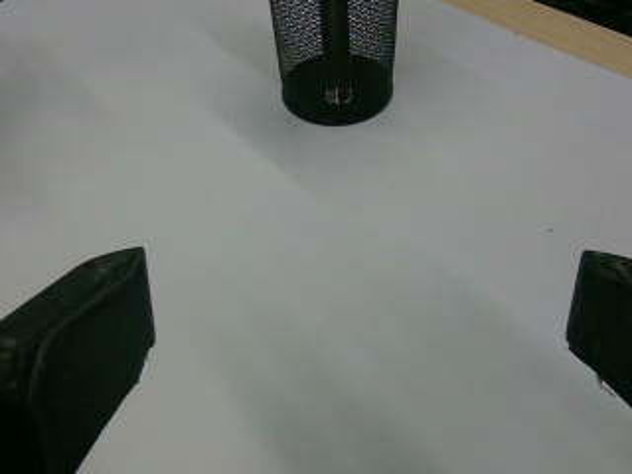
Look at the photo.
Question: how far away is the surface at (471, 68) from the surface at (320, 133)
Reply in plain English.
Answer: Best guess: 134 millimeters.

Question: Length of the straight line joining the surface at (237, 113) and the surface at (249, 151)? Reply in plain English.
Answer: Just about 43 millimeters.

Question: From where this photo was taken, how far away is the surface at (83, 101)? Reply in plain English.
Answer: 337 millimeters.

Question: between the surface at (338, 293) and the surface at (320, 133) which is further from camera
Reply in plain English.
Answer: The more distant is the surface at (320, 133).

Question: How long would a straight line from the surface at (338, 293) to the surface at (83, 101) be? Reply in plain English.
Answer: About 263 millimeters apart.

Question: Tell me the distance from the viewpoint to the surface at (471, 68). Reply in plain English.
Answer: I'd estimate 328 millimeters.

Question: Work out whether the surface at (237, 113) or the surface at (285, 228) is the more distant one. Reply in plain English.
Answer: The surface at (237, 113), it's more distant.

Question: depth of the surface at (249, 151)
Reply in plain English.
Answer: I'd say 292 millimeters.

